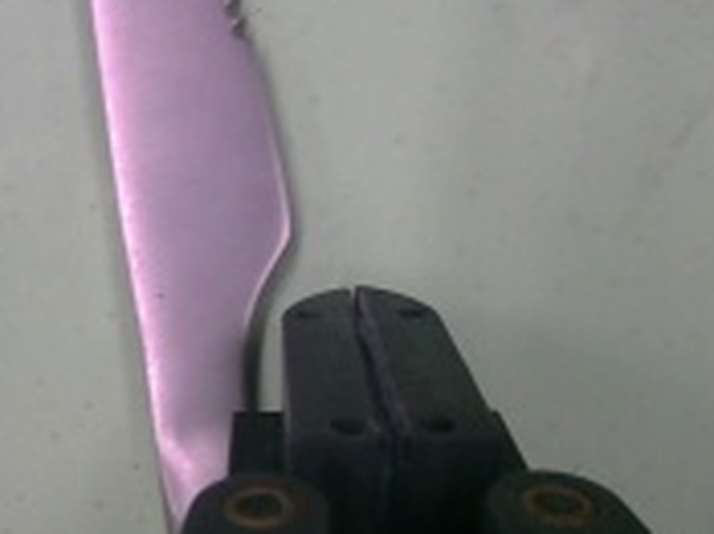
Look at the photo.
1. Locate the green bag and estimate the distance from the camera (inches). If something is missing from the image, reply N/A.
N/A
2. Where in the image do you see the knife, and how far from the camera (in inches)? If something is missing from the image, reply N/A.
column 189, row 161, 4.6 in
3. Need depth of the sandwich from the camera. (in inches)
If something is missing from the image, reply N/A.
N/A
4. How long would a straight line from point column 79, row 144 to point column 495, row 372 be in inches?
2.5 in
